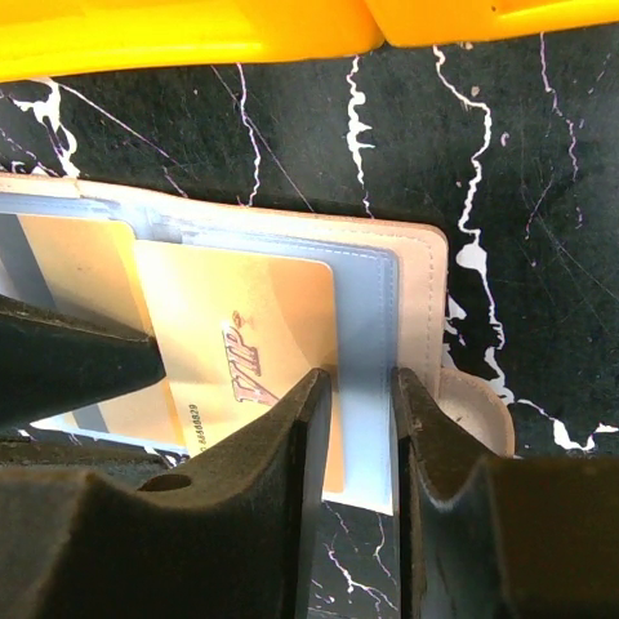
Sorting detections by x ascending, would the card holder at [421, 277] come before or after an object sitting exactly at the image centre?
after
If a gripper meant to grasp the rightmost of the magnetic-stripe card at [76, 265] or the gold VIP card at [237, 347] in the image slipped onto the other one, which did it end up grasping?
the magnetic-stripe card
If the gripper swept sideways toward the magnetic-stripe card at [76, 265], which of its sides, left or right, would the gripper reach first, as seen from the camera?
right
